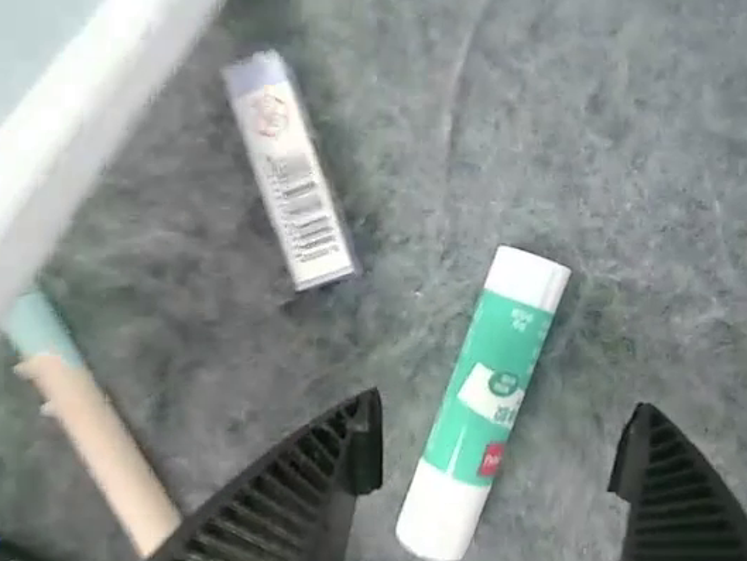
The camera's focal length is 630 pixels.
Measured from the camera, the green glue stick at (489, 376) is 7 in away.
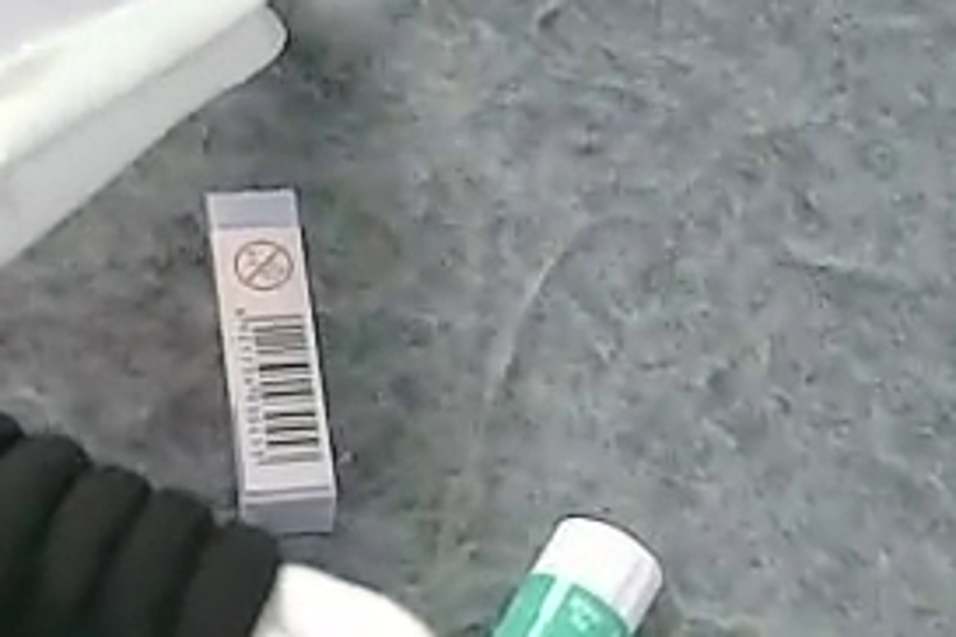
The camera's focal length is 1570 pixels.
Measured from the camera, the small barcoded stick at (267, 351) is 11 in away.
